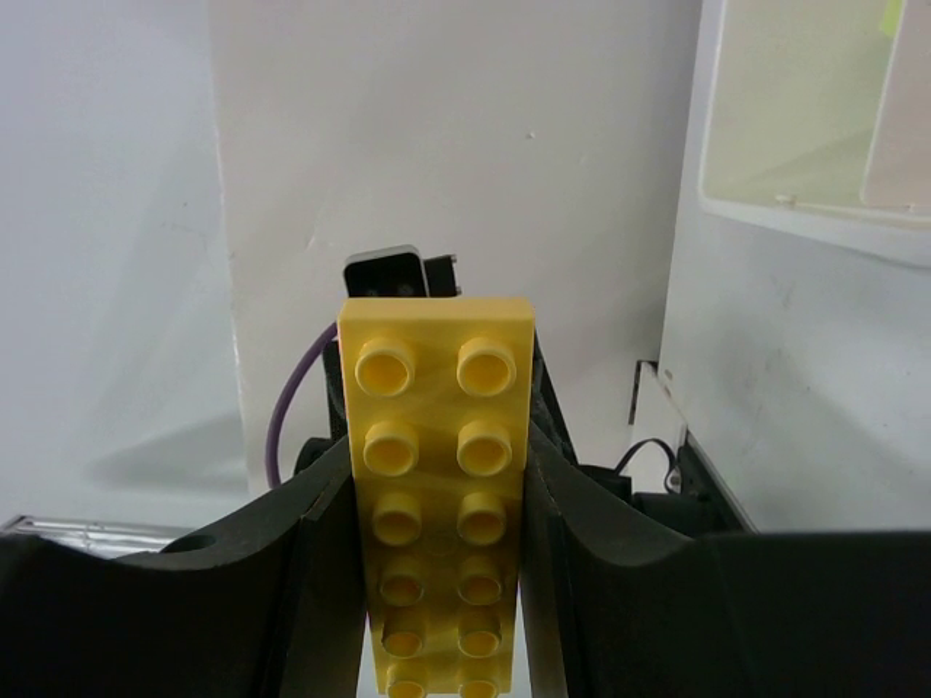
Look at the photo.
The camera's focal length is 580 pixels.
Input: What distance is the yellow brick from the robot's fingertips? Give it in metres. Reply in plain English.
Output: About 0.052m from the yellow brick.
